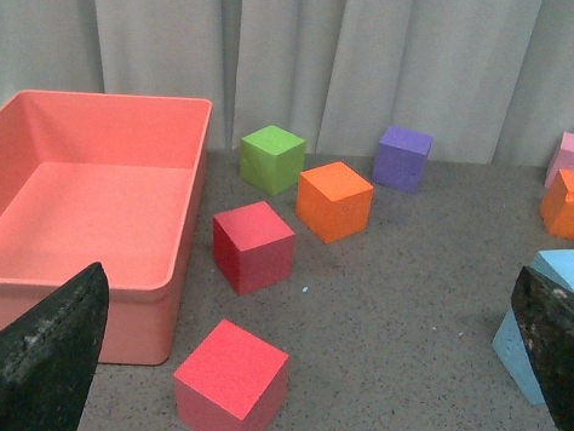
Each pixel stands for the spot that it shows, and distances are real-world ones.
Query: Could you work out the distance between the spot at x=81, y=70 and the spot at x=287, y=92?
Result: 28.8 centimeters
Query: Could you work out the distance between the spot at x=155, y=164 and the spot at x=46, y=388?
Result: 59.6 centimeters
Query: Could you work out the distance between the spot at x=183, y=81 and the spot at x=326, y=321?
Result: 38.6 centimeters
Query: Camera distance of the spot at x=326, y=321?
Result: 46.1 centimeters
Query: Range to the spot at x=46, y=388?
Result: 7.5 centimeters
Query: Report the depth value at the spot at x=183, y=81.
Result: 65.3 centimeters
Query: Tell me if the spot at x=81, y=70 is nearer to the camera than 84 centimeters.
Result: yes
